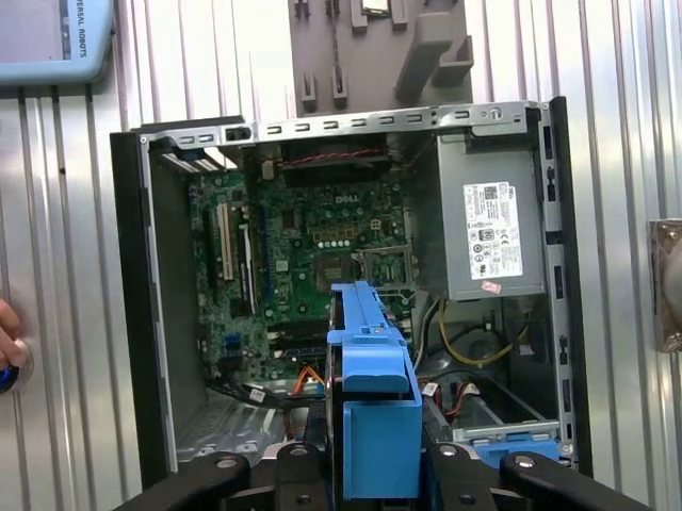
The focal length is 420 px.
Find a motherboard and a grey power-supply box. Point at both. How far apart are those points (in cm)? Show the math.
Motherboard: at (275, 242), depth ≈ 48.7 cm
Grey power-supply box: at (476, 228), depth ≈ 34.6 cm
Offset in the image plane ≈ 18.5 cm
Depth offset = 48.7 − 34.6 = 14.1 cm
Total distance = √(offset in the image plane² + depth offset²) = √(18.5² + 14.1²) = 23.3 cm
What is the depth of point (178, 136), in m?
0.328
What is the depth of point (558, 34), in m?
0.505
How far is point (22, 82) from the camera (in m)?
0.482
